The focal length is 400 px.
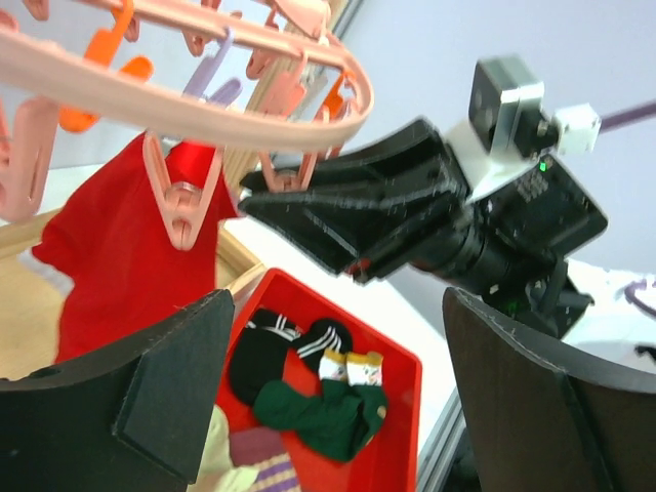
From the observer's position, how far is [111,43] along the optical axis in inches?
7.77

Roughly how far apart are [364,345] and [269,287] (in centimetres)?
18.1

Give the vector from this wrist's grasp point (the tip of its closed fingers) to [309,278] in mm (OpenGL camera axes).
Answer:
(-47, -41, -613)

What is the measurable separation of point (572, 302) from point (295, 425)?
1.195 ft

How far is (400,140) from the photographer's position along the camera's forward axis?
251 millimetres

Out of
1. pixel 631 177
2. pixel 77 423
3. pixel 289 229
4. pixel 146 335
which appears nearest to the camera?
pixel 77 423

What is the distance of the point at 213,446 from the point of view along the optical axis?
1.481 feet

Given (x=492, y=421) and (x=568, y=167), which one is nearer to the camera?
(x=492, y=421)

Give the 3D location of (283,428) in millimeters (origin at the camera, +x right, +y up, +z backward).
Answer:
(-64, -234, -511)

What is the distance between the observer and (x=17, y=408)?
50 millimetres

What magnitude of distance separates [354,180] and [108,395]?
206 millimetres

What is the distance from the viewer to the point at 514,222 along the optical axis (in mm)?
275

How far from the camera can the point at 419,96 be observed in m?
0.806

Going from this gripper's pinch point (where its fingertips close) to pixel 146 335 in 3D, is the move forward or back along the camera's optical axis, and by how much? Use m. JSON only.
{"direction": "back", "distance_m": 0.052}

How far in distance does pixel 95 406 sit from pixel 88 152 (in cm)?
70.7

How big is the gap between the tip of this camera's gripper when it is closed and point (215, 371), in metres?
0.049

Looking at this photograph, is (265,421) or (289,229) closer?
(289,229)

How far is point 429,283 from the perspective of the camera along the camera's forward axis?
88.2 cm

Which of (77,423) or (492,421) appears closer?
(77,423)

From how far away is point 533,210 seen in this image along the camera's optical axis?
270 millimetres

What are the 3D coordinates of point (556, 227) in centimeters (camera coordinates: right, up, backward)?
(15.1, 1.3, -27.0)

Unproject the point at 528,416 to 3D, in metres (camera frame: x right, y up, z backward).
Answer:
(0.039, -0.034, -0.080)

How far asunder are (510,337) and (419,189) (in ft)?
0.442

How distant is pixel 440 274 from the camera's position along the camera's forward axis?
0.289m

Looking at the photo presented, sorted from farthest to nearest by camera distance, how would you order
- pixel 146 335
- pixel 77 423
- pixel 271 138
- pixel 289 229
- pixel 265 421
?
pixel 265 421, pixel 289 229, pixel 271 138, pixel 146 335, pixel 77 423

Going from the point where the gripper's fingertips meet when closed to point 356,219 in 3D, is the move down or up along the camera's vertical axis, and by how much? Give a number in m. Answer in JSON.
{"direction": "up", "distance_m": 0.035}

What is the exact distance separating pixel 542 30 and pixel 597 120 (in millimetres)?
590
